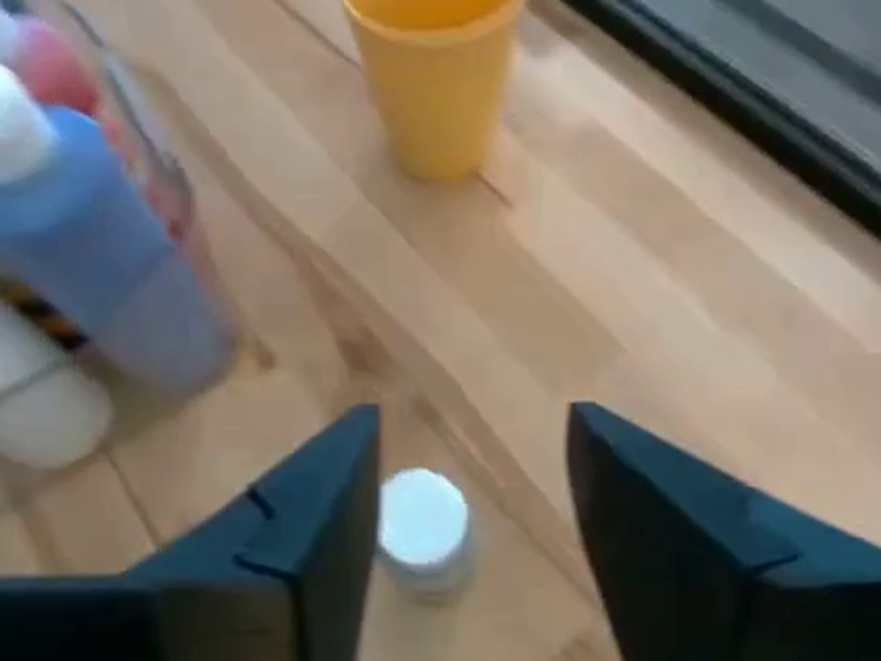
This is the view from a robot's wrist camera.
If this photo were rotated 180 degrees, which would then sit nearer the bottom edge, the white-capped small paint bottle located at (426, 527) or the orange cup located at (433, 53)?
the orange cup
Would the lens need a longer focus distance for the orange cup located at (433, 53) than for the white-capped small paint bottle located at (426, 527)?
yes
